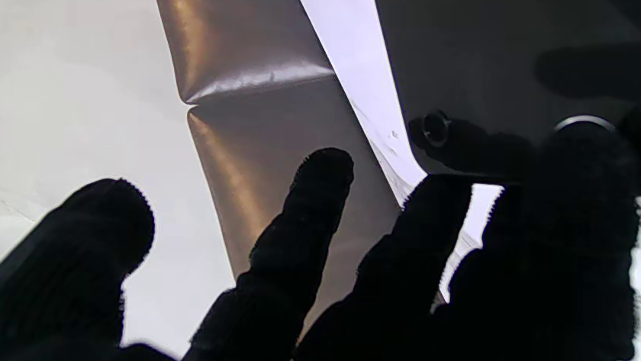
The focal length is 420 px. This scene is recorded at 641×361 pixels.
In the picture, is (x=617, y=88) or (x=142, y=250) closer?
(x=617, y=88)

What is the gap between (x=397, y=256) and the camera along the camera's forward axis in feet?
0.386

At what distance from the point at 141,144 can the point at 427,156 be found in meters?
0.349

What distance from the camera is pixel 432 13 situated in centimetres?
10.5

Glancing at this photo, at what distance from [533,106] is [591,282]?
1.53 inches

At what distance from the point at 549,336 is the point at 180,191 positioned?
0.370m

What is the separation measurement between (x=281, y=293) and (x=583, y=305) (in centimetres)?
6.8

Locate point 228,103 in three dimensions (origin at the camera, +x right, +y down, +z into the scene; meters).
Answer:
(-0.100, -0.084, 0.446)

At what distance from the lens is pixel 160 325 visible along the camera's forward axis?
351 millimetres

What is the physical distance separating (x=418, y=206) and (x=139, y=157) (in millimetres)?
344

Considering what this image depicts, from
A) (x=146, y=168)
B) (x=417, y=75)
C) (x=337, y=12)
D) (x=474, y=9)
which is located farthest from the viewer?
(x=337, y=12)

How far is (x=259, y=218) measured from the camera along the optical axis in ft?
1.316

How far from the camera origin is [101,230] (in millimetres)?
85

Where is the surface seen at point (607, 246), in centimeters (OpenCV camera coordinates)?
(4.6, 1.0, 6.9)

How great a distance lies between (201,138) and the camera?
1.380ft

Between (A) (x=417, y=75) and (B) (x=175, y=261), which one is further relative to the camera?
(B) (x=175, y=261)

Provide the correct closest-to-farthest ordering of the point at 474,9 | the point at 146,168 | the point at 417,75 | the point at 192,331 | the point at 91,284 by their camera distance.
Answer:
the point at 91,284, the point at 474,9, the point at 417,75, the point at 192,331, the point at 146,168

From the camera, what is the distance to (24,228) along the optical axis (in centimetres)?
34.9

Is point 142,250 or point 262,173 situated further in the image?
point 262,173

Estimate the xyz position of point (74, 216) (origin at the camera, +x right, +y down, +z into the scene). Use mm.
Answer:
(-51, 7, 85)

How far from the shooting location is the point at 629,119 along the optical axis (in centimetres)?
7.5

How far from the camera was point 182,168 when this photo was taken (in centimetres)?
40.8

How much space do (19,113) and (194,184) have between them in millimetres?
181
